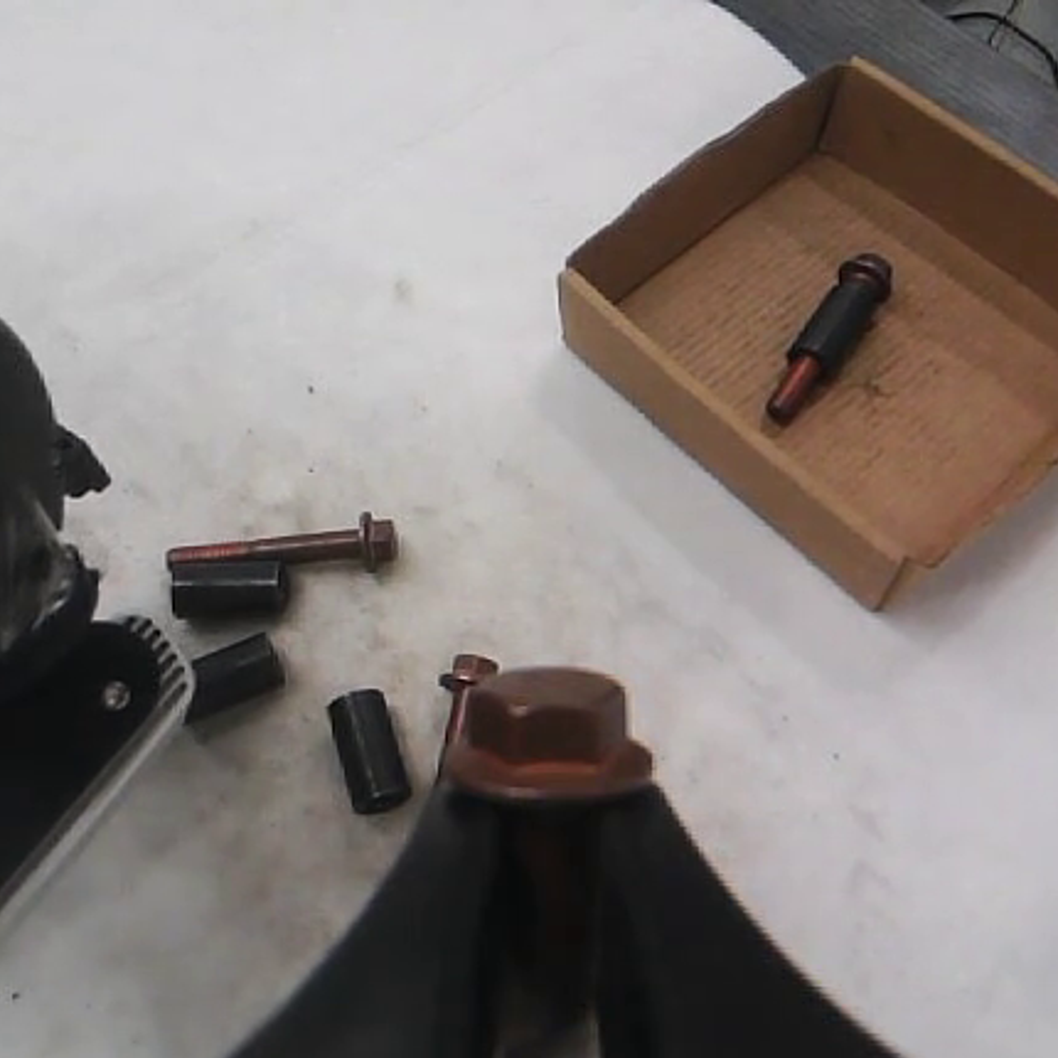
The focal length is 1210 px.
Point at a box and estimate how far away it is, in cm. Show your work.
Location: (719, 458)
Edge pixels: (721, 479), (1006, 150)
Apparent size = √((1006 − 721)² + (479 − 150)²) = 435 px
Actual size ≈ 15.9 cm
Distance = focal length × actual size / apparent size = 1210 × 15.9 / 435 = 44.2 cm
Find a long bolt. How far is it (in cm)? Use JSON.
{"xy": [286, 544], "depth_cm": 39.4}
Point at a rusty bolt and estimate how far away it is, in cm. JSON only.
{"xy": [540, 736], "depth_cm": 10.9}
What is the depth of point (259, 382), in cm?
43.5
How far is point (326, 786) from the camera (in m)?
0.37
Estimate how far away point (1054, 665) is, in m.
0.39
